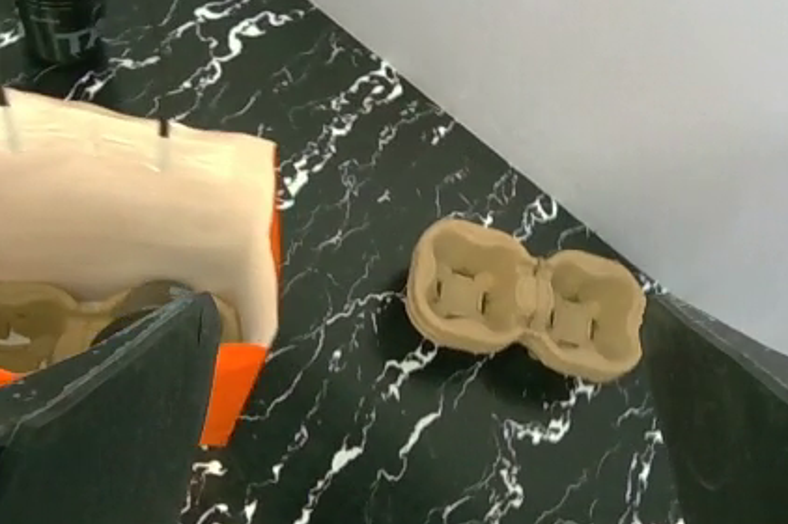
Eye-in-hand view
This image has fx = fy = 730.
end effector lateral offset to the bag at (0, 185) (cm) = left: 24.2
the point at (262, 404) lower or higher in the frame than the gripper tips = lower
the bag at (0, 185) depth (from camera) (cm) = 40.8
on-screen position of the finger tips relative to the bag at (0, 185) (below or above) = below
